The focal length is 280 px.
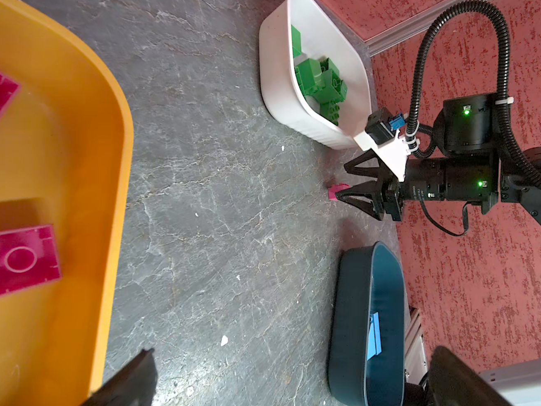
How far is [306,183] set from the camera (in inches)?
16.98

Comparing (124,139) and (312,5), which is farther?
(312,5)

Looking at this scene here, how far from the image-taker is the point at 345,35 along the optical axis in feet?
2.18

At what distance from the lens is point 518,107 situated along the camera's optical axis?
59.8 centimetres

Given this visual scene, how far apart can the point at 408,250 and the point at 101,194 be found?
80.5cm

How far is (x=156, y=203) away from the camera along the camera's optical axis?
0.25 metres

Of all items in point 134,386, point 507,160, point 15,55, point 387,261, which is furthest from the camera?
point 387,261

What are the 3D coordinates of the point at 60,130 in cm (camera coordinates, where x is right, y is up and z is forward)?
(-14.2, 4.6, 20.3)

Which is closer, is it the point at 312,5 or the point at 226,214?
the point at 226,214

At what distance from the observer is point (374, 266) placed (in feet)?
1.70

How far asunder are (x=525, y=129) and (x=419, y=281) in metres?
0.44

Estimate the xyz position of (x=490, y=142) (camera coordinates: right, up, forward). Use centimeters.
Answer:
(26.6, 6.9, 31.5)

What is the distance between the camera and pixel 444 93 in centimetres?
69.2

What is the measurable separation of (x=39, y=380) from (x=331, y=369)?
0.34 meters

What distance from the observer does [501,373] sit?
1.298 ft

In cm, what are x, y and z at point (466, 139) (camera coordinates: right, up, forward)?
(24.0, 7.2, 32.3)

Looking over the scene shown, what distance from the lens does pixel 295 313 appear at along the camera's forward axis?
0.37 metres

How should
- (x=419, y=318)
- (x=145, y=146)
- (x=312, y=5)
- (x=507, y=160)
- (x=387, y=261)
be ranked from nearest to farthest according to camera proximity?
(x=145, y=146) < (x=507, y=160) < (x=312, y=5) < (x=387, y=261) < (x=419, y=318)

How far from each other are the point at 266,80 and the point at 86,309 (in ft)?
0.99

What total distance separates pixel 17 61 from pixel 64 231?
0.10 m

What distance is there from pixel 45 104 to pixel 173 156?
0.10 m

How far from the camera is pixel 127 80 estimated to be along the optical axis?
0.25 m

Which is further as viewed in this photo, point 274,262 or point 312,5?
point 312,5
